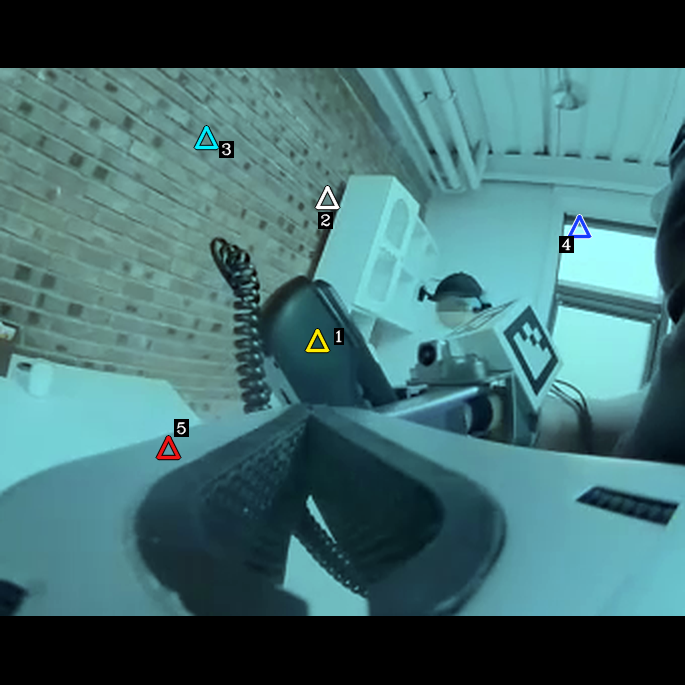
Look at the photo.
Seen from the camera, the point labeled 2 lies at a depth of 5 ft.
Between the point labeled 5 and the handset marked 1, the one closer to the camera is the point labeled 5.
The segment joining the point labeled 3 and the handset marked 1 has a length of 4 ft.
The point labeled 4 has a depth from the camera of 7 ft.
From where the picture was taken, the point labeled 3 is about 3 ft away.
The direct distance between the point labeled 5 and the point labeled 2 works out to 5 ft.
